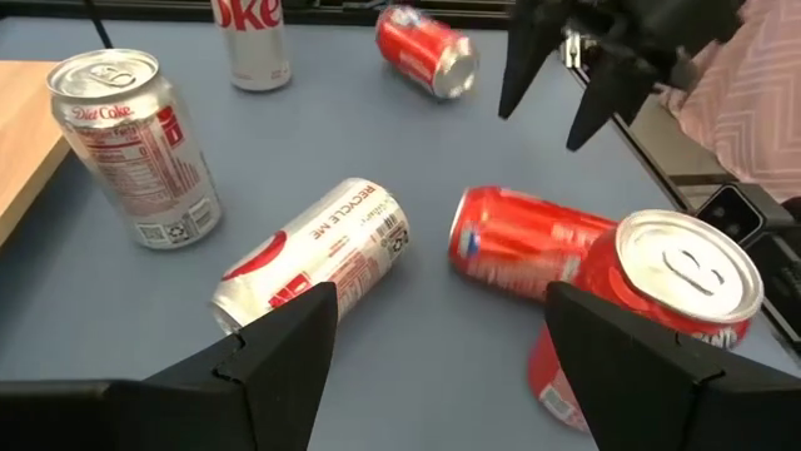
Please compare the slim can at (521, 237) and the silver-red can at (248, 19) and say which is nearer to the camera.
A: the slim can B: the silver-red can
A
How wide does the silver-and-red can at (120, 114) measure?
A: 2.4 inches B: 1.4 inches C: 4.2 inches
A
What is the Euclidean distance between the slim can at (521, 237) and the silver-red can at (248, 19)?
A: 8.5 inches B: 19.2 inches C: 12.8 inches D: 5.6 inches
C
